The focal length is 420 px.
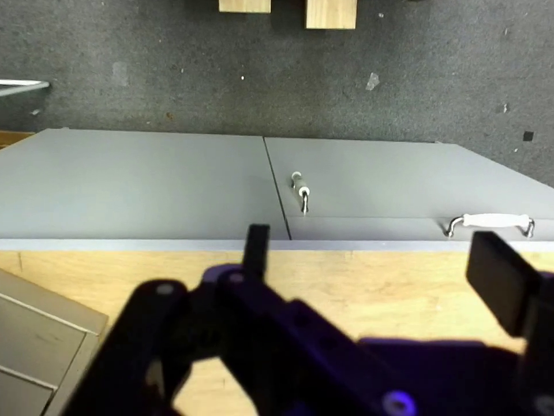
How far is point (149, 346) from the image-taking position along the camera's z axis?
0.090m

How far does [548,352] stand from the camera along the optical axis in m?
0.083

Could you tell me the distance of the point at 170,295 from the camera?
10.9 centimetres

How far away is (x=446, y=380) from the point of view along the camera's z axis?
0.278 ft

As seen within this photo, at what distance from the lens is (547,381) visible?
2.89 inches

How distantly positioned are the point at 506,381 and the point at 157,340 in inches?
2.87

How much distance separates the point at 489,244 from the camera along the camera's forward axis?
14.8 centimetres

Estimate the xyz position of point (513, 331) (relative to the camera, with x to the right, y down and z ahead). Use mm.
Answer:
(74, 39, 131)

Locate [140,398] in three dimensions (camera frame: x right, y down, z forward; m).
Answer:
(-0.025, 0.035, 0.078)

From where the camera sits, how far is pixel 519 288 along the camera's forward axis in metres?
0.127

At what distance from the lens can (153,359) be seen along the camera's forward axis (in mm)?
88

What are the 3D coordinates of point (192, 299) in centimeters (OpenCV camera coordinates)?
(-2.3, 2.5, 11.7)

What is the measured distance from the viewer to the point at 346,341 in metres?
0.087
